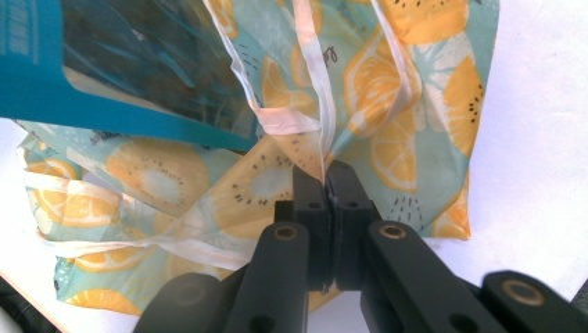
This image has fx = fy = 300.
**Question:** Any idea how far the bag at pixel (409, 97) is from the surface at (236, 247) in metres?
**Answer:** Approximately 0.096 m.

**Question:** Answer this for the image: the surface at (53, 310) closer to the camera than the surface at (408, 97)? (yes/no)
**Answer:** No.

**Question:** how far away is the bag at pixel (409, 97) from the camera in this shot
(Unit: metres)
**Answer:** Approximately 0.109 m.

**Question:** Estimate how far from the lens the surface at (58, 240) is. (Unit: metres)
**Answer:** Approximately 0.162 m.

